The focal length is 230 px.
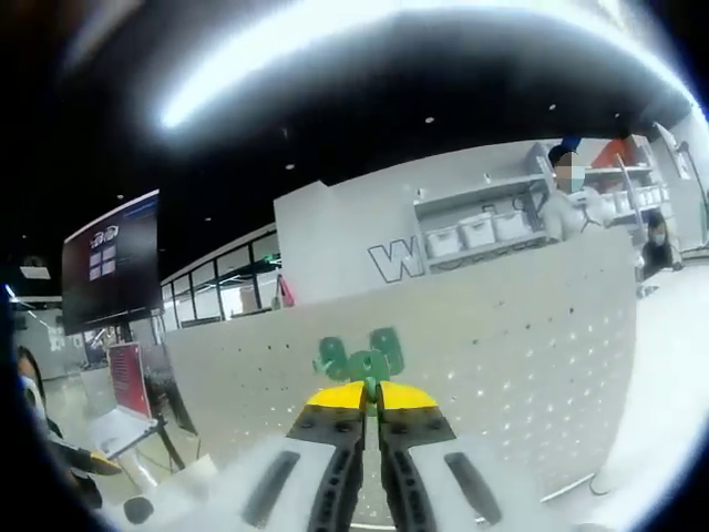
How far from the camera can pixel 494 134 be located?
2.276 meters

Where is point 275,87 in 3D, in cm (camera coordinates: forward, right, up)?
(130.8, -73.3, 146.2)

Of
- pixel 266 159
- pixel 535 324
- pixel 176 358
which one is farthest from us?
pixel 266 159

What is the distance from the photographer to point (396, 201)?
2746 mm

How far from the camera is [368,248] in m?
2.821

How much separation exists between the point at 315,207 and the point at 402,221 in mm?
1117

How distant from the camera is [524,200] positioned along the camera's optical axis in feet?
7.652

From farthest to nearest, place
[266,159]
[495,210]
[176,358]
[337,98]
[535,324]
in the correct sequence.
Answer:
[495,210]
[266,159]
[337,98]
[176,358]
[535,324]

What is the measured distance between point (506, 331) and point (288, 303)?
280.4 centimetres

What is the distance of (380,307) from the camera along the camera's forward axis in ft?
0.667

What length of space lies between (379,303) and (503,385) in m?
0.142

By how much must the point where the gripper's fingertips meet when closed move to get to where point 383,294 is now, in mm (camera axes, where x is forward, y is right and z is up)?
(75, 2, 37)

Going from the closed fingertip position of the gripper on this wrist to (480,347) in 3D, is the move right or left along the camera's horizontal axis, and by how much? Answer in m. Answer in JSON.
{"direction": "right", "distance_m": 0.086}

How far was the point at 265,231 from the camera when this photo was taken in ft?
12.453

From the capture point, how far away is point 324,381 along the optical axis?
0.706ft

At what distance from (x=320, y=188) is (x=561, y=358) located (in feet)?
10.039

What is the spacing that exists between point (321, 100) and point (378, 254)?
1.816 m

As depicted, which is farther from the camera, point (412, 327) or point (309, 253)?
point (309, 253)

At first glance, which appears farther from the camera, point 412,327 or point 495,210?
point 495,210

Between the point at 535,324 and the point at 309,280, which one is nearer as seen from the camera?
the point at 535,324

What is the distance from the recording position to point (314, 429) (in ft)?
0.203

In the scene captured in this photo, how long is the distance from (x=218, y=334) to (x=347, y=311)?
7.41 inches

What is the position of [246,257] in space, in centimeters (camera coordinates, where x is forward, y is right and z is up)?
(401.2, -230.1, 28.3)

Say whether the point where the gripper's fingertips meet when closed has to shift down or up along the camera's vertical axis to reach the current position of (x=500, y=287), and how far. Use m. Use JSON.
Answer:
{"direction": "up", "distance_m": 0.043}

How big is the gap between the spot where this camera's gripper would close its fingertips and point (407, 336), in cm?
7.3

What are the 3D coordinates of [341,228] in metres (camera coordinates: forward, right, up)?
(2.902, -0.334, 0.548)

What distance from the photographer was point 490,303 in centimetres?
18.0
